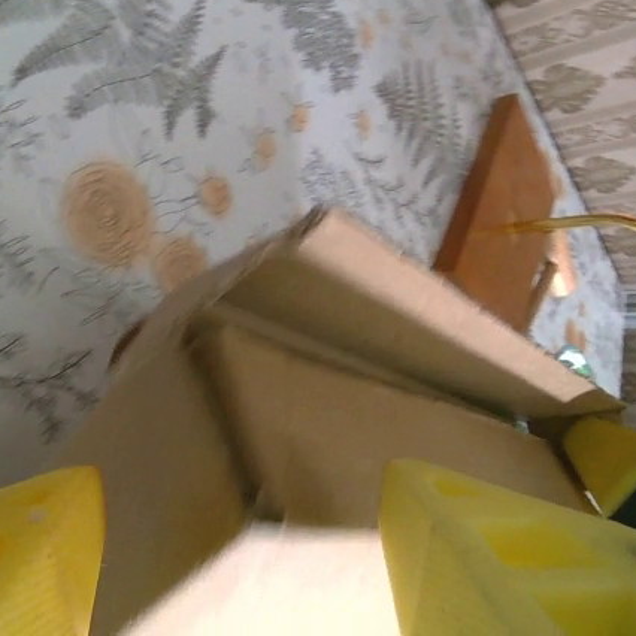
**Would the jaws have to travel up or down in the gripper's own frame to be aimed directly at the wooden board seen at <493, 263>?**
Down

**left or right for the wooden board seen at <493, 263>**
Right

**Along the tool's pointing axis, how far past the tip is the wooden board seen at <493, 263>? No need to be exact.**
33 cm

